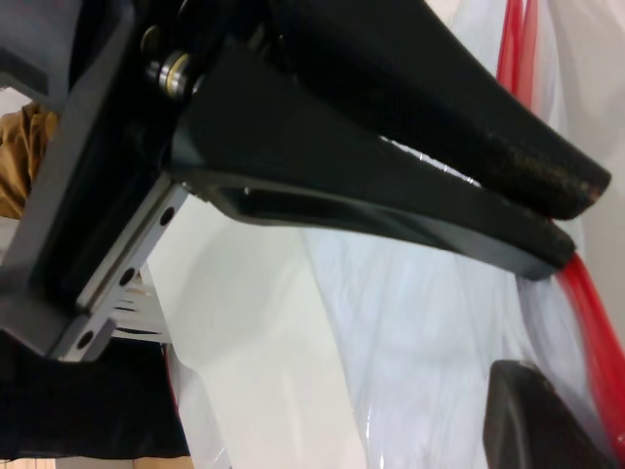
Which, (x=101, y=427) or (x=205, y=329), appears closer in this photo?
(x=205, y=329)

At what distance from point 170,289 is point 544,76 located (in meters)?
0.401

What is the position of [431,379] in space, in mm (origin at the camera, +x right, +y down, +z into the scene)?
(62, 71, 300)

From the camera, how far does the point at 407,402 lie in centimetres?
30.9

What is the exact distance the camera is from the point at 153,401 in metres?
1.091

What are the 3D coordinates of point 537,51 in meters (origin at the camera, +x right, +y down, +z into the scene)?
(0.108, -0.089, 0.282)

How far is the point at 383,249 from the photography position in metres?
0.348

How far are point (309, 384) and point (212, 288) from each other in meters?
0.160

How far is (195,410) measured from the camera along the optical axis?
1.078m

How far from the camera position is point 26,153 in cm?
193.5

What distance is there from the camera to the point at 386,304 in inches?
13.27

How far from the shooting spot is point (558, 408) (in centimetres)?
10.1

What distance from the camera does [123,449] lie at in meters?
1.019

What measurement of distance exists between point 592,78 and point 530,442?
0.709 feet

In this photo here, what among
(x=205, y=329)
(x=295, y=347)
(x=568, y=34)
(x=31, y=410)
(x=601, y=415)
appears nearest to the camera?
(x=601, y=415)

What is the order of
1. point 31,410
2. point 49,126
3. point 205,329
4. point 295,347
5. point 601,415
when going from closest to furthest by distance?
point 601,415 → point 295,347 → point 205,329 → point 31,410 → point 49,126

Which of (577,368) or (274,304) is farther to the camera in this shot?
(274,304)

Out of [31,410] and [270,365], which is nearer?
[270,365]

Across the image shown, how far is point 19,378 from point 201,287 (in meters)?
0.571

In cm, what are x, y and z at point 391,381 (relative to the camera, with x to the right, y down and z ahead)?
(4.5, 7.7, 32.2)

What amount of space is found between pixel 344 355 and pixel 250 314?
0.115 metres

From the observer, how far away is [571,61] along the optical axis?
0.898ft

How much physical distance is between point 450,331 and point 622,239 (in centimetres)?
9.0
